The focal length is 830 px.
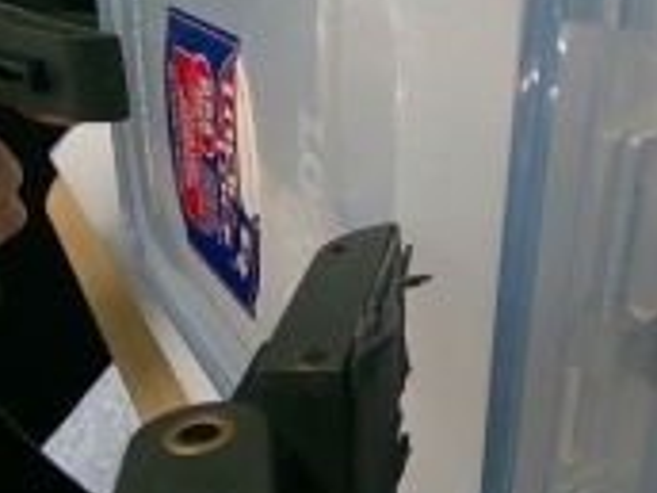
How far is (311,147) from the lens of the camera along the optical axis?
16.4 cm

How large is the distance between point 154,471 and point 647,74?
5.6 centimetres

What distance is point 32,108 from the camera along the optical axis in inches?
9.21

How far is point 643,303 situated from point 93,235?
365 mm

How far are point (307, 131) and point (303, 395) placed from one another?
0.099 metres

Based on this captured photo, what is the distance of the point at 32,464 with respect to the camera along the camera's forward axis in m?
0.520

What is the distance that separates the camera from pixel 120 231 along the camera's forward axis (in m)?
0.405

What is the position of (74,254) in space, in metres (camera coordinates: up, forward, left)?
(-0.004, 0.427, 0.117)

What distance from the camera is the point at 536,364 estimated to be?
0.084 m

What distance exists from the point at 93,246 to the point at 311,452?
358mm

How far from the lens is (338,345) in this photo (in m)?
0.074

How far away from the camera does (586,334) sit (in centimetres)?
8.5

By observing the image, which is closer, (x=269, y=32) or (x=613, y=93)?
(x=613, y=93)

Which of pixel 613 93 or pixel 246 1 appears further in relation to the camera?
pixel 246 1

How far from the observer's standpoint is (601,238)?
0.082 meters

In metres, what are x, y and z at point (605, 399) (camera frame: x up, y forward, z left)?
(-0.017, 0.088, -0.031)

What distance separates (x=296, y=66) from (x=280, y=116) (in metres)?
0.013

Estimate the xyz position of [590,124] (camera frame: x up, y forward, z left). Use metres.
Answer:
(0.012, 0.077, -0.025)

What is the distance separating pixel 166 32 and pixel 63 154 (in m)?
0.302

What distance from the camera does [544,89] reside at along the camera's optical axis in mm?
76
